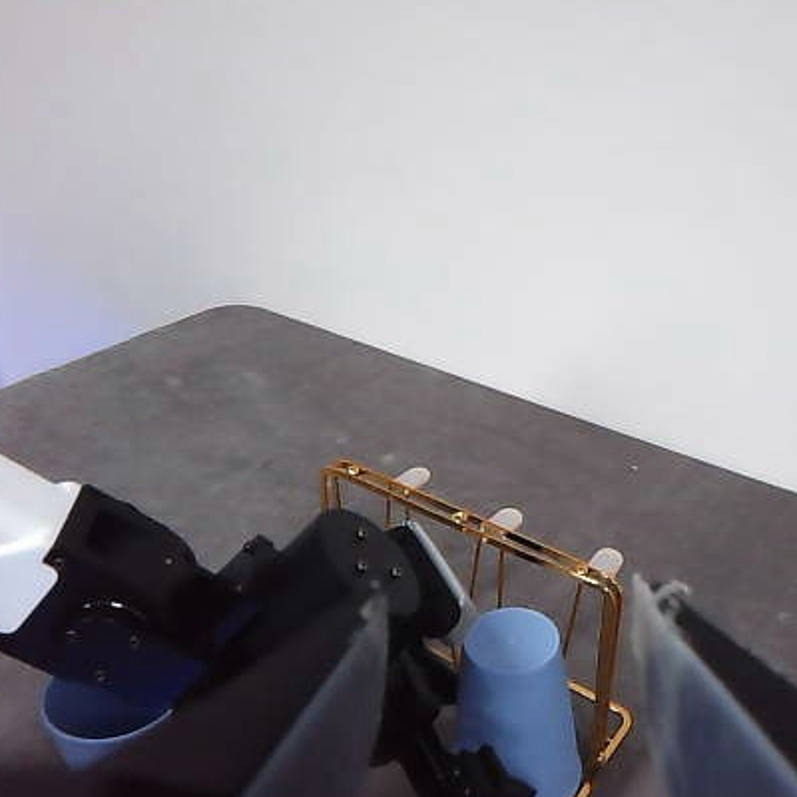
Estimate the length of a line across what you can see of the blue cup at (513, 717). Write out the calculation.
Physical span ~ 6.3 cm
Edge pixels: (457, 726), (570, 708)
Span in pixels = sqrt((570 - 457)**2 + (726 - 708)**2) = 114 px
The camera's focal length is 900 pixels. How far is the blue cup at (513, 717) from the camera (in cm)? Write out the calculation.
Distance = focal length * physical span / span in pixels = 900 * 6.3 / 114 = 49.7 cm
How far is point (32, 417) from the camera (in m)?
0.93
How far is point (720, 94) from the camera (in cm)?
78.8
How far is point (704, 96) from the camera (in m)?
0.80
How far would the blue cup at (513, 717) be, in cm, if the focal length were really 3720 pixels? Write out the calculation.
Distance = focal length * physical span / span in pixels = 3720 * 6.3 / 114 = 205.6 cm
